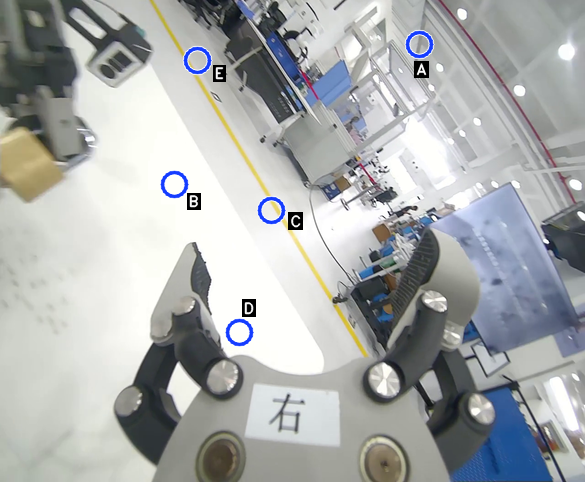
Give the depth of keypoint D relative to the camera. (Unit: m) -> 0.40m from the camera.
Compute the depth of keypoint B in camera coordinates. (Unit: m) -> Around 0.45m.
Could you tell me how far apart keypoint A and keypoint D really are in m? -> It comes to 7.15m.
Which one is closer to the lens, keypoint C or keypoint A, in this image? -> Looks like keypoint C.
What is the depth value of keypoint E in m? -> Looks like 2.59m.
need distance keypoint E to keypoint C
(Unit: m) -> Just about 2.17m.
